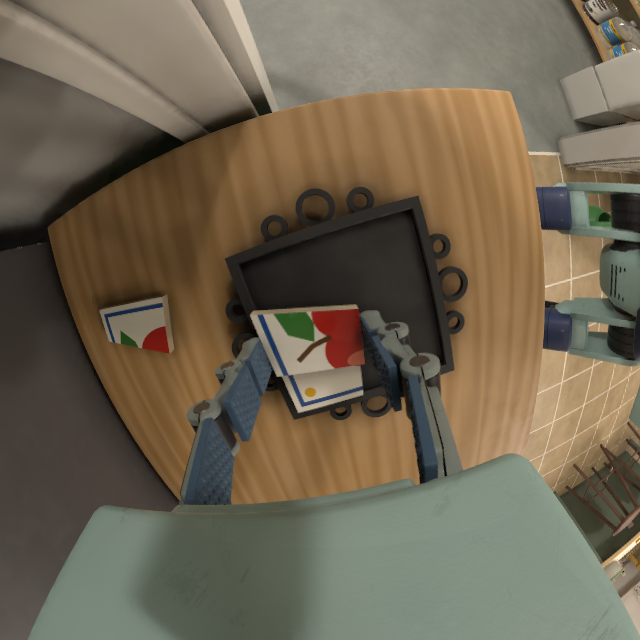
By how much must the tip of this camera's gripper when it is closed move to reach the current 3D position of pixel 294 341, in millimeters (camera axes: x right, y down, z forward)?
(-12, -7, 13)

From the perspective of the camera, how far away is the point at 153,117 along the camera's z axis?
0.13 metres

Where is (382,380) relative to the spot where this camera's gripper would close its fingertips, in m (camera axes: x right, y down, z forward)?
(0.034, 0.008, -0.033)

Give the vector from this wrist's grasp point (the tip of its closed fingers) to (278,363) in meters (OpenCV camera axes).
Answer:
(-0.023, 0.008, 0.018)

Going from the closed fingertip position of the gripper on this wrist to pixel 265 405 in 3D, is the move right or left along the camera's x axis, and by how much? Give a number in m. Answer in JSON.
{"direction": "left", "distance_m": 0.044}

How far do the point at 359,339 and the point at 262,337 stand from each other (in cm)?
6.1

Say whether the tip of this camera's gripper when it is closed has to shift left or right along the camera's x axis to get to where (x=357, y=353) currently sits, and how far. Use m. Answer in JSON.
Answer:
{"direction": "right", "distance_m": 0.028}

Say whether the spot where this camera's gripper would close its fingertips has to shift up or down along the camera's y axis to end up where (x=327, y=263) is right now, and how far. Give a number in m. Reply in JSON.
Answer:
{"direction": "up", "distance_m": 0.059}

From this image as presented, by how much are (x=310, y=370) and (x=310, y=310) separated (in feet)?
0.13

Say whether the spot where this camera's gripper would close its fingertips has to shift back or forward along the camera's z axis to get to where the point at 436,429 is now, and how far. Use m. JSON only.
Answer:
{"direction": "back", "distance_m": 0.096}

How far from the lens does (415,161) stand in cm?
18.1

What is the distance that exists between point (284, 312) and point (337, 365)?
0.161 feet

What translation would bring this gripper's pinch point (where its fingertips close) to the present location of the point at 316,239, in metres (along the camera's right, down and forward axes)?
(0.001, -0.074, 0.018)

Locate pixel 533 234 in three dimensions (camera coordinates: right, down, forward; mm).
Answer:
(185, -74, 196)

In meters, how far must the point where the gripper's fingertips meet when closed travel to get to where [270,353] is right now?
0.03

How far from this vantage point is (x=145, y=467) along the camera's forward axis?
0.927ft

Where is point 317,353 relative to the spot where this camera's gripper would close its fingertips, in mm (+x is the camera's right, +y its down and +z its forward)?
(2, 1, 16)

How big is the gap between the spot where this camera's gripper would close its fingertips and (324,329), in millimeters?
20

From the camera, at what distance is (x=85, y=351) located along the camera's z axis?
243 mm

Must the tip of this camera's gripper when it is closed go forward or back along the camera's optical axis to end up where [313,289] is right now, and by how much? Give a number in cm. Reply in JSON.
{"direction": "forward", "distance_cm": 2.8}
